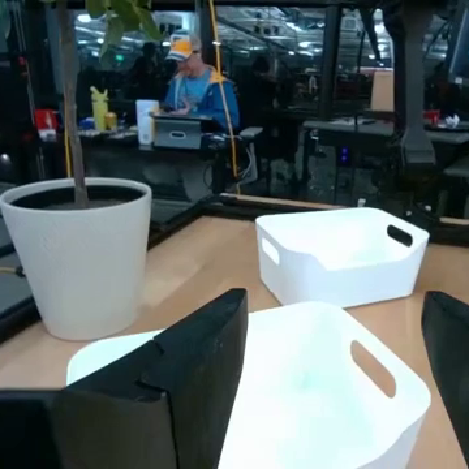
> how far the white plastic bin @ (314,421) from gripper fingers
Reply in plain English.
10.0 inches from the fingertips.
